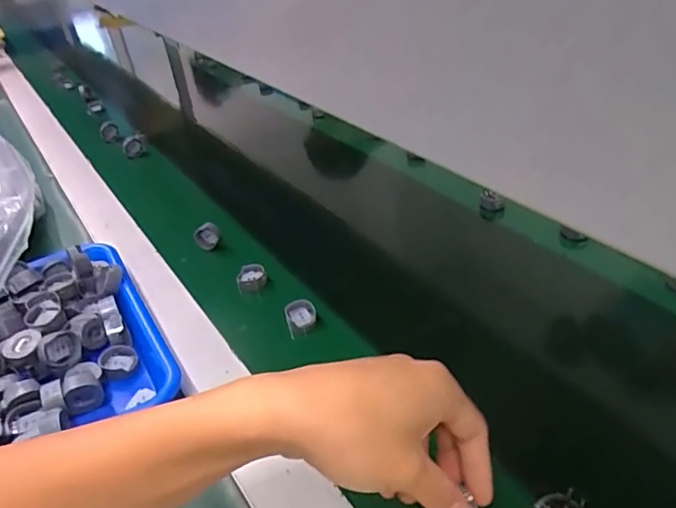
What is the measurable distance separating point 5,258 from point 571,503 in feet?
1.36

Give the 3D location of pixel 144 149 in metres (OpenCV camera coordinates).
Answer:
(-0.282, -0.152, 0.789)

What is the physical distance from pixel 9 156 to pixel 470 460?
1.331 feet

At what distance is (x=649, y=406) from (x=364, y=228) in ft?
3.05

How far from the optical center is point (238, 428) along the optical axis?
0.26 meters

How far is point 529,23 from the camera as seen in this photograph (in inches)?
21.15

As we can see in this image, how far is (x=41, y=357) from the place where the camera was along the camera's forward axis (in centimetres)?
40.8

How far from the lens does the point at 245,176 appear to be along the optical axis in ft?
4.16

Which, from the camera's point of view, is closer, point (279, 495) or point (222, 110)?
point (279, 495)

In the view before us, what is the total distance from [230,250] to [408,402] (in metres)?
0.36

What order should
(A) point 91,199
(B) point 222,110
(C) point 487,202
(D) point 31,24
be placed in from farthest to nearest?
(D) point 31,24 > (B) point 222,110 > (A) point 91,199 > (C) point 487,202

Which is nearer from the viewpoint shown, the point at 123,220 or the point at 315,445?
the point at 315,445

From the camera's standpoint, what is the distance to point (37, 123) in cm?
89.1

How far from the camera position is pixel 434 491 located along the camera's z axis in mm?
281

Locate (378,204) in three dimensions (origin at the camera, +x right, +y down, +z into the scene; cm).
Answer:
(11.9, -14.5, 159.9)

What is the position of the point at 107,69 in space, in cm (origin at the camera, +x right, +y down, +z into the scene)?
(-84.7, -67.9, 199.2)

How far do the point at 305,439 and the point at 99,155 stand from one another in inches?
28.67

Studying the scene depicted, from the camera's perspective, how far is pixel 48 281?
489 mm

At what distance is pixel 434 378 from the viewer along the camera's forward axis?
28.4 centimetres

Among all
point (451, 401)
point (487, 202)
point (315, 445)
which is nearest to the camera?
point (315, 445)

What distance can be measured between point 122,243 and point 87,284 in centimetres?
12.9

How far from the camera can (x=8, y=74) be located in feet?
3.58

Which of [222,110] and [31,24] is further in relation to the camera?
[31,24]
